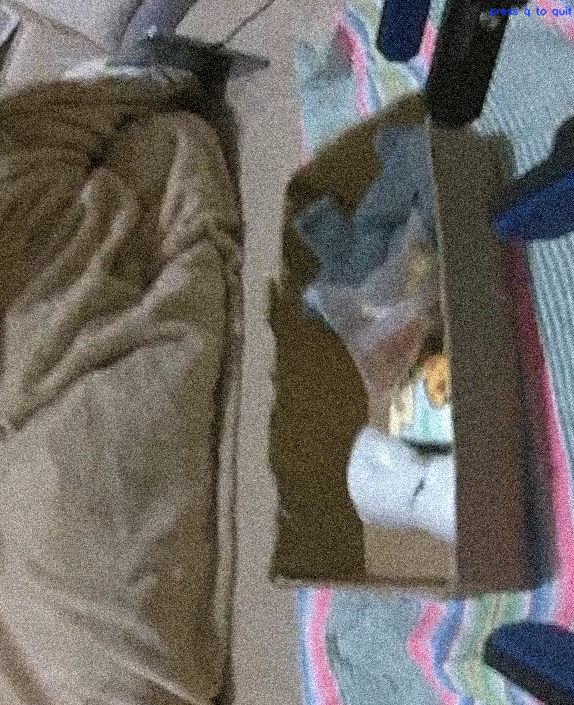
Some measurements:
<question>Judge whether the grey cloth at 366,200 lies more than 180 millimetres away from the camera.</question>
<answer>Yep.</answer>
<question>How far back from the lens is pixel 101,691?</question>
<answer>It's 425 millimetres away.</answer>
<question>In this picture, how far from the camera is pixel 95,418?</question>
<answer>It's roughly 518 millimetres from the lens.</answer>
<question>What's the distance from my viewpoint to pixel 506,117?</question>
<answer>Around 322 millimetres.</answer>
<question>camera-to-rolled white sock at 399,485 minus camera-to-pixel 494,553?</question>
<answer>by 49 millimetres</answer>
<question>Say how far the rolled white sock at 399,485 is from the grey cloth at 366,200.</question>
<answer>Close to 158 millimetres.</answer>
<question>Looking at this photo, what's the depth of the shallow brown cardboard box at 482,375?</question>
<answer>Around 252 millimetres.</answer>
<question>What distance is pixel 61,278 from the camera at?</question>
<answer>Roughly 562 millimetres from the viewpoint.</answer>
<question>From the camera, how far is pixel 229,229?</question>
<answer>651 millimetres, roughly.</answer>
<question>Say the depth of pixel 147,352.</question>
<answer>Close to 547 millimetres.</answer>
